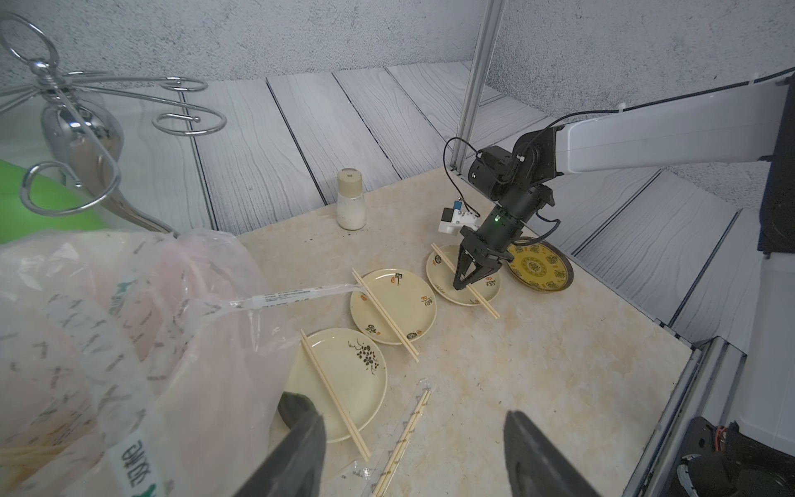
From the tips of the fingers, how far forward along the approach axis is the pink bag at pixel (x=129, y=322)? around 0.08 m
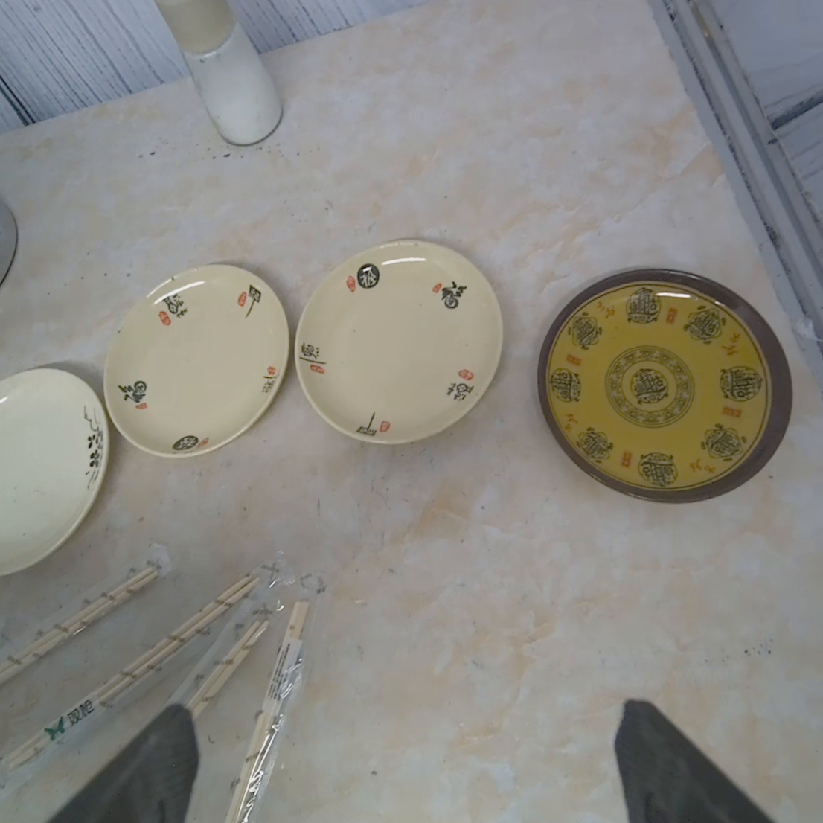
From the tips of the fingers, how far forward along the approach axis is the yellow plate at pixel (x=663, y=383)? around 0.24 m
